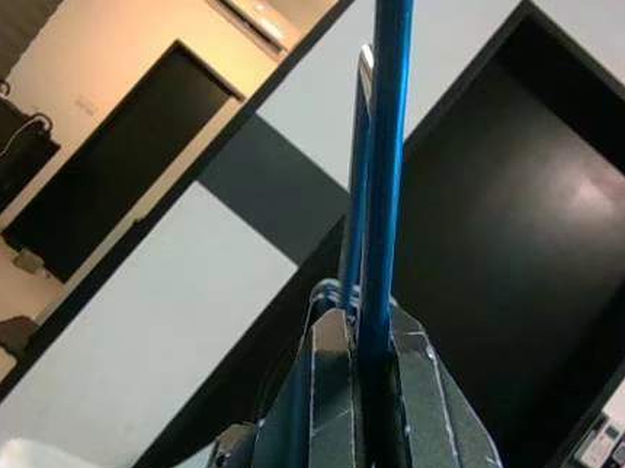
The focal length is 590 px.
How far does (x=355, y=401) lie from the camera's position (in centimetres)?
7.8

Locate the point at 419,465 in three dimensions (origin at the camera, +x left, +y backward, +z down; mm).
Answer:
(-13, -70, 27)

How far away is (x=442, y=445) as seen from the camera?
72 mm

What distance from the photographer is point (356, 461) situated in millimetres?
71

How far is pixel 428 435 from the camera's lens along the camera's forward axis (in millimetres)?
73

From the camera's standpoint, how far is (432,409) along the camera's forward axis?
7.7cm

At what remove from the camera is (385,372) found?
8.6 cm

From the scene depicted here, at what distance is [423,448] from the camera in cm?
7.2

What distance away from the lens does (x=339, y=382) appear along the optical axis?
0.079m
